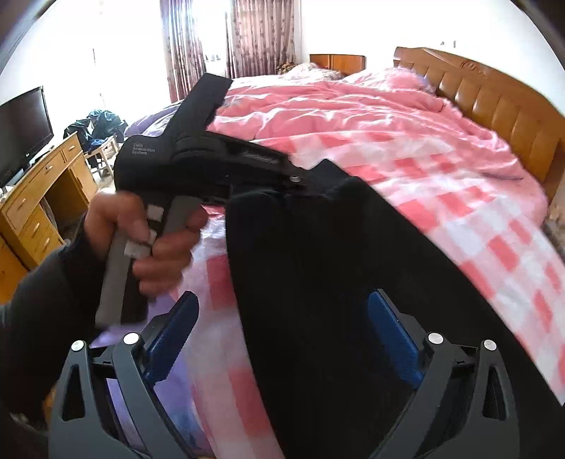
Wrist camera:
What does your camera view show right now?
A hand holds a black gripper device over dark fabric on a bed with pink and white checked bedding, with a wooden headboard and a wooden desk in the background.
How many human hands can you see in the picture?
One hand
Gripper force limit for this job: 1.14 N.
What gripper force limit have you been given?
1.14 N
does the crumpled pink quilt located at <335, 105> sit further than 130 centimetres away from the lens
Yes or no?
No.
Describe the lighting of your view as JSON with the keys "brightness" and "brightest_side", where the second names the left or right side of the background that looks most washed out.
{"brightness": "bright", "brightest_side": "left"}
